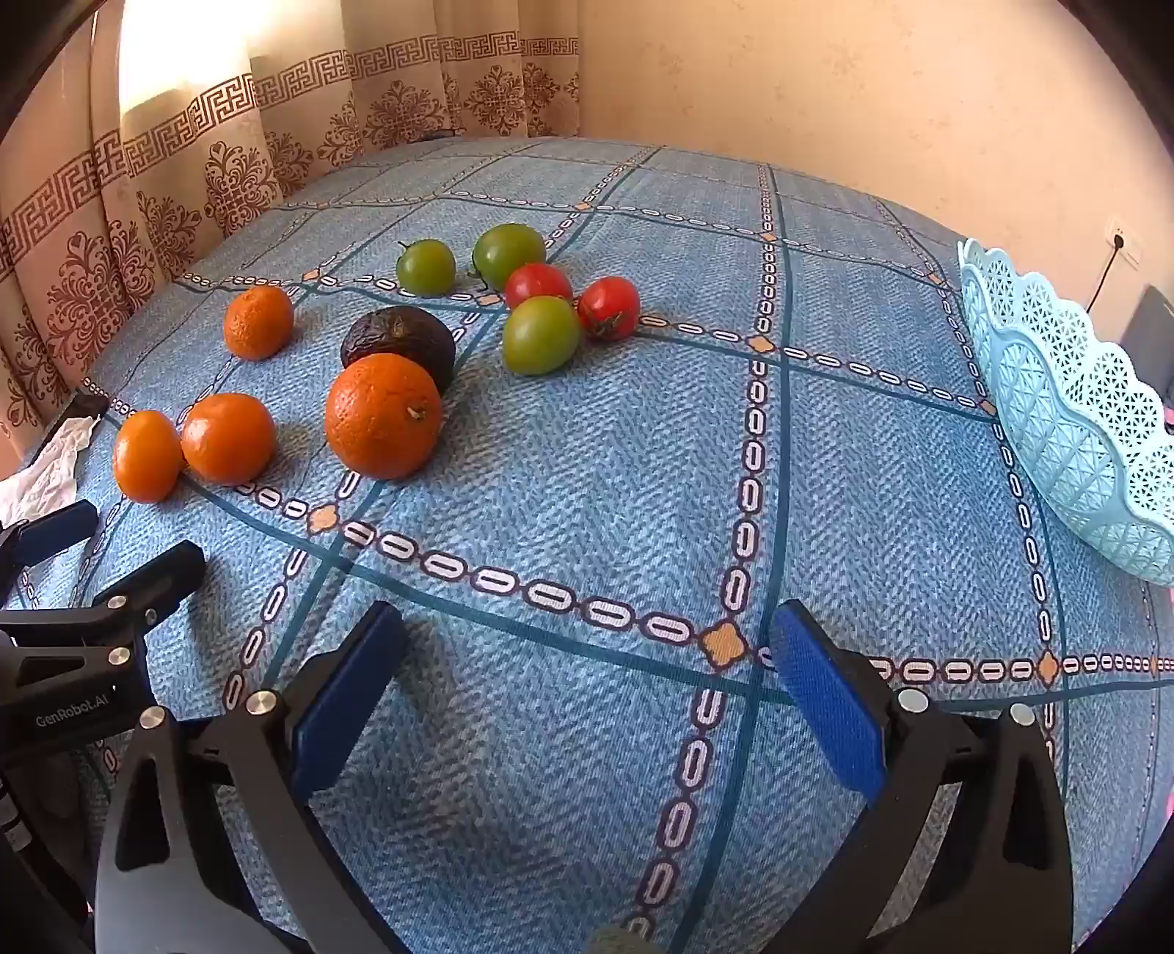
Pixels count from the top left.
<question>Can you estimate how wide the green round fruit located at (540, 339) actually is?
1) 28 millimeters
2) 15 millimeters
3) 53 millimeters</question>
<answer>1)</answer>
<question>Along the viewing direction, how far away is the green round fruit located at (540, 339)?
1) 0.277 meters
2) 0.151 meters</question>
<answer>2)</answer>
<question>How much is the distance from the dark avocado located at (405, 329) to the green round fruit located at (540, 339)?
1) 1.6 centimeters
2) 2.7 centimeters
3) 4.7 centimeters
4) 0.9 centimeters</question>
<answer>3)</answer>
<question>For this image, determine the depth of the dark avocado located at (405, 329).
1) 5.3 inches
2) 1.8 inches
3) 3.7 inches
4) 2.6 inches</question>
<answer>1)</answer>
